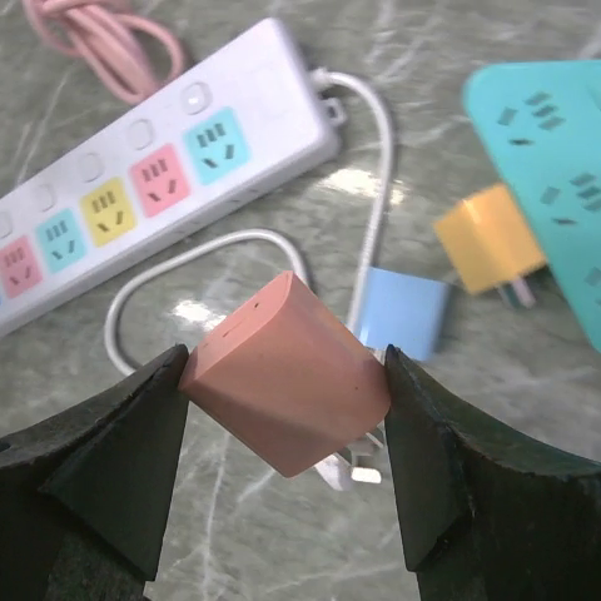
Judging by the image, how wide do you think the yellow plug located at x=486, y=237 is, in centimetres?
approx. 4 cm
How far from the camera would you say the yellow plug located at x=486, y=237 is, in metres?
approx. 0.22 m
